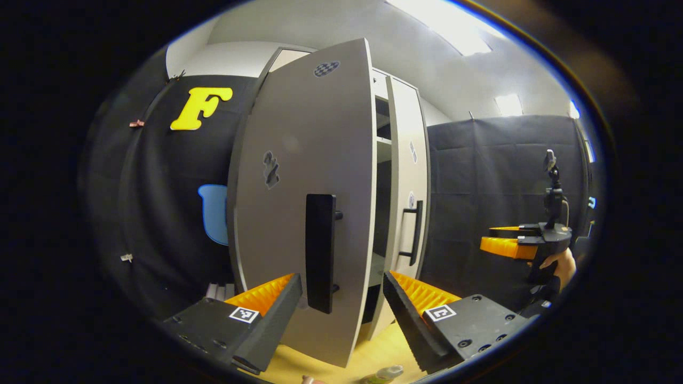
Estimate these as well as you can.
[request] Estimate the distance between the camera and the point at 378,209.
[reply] Estimated at 70.6 centimeters.
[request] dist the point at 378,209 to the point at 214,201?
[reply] That's roughly 72.3 centimeters.
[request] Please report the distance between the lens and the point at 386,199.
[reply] It's roughly 66.3 centimeters from the lens.
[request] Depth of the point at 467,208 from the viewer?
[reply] About 64.2 centimeters.
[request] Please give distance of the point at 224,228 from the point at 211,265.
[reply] Best guess: 23.1 centimeters.
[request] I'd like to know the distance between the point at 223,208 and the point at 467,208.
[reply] 111.8 centimeters or so.
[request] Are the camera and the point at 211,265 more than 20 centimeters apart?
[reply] yes
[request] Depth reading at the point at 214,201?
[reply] It's 60.3 centimeters away.
